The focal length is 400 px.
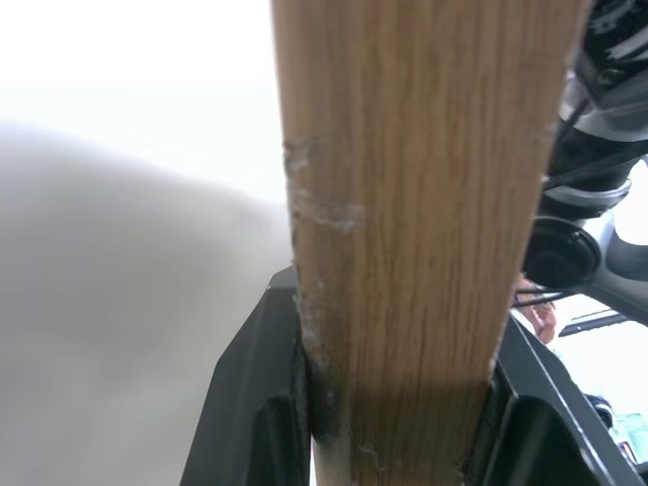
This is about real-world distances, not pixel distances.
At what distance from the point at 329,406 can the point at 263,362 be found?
0.013 m

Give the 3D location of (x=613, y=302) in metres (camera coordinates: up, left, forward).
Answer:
(-0.047, -0.237, 0.323)

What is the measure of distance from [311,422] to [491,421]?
0.094ft

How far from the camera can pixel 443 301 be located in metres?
0.053

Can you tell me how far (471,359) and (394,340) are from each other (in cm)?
1.2

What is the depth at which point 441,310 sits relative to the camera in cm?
5.3

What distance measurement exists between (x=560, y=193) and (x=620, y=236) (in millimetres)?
79

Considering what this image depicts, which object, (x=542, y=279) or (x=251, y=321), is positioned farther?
(x=542, y=279)

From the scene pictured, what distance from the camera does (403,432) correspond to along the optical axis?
0.063 m

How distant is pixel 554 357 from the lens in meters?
0.064

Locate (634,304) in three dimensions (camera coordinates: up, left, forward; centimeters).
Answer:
(-4.7, -24.6, 31.2)

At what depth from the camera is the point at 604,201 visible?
0.281 m

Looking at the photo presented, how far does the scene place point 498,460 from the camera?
0.196 ft

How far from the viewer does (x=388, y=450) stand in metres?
0.065

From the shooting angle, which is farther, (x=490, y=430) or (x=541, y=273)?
(x=541, y=273)

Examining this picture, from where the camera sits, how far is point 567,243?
0.998 feet

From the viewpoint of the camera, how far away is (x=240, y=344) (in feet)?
0.219

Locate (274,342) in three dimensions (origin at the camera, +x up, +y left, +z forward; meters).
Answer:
(-0.016, 0.008, 0.066)

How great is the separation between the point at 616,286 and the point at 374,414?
1.113ft
